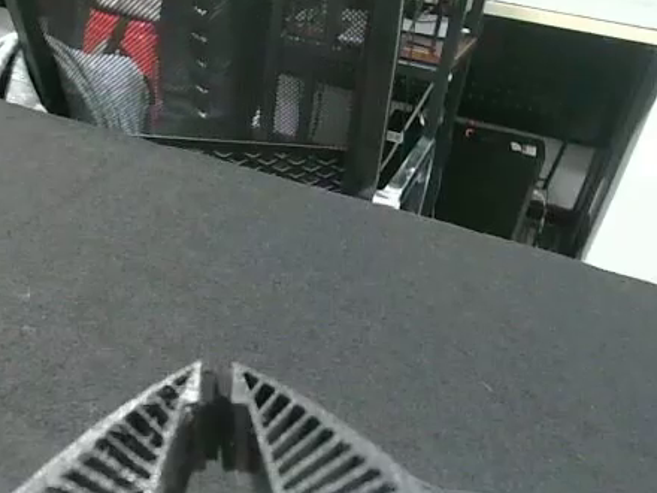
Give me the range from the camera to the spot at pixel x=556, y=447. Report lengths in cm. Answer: 29.6 centimetres.
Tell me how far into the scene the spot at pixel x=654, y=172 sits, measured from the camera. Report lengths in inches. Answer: 51.1 inches.
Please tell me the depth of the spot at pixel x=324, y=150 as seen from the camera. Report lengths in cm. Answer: 60.0 centimetres.
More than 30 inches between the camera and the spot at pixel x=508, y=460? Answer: No.
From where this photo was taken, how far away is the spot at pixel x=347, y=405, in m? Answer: 0.298 metres.
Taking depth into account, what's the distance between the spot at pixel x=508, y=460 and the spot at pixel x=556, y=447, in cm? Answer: 2.5 centimetres.
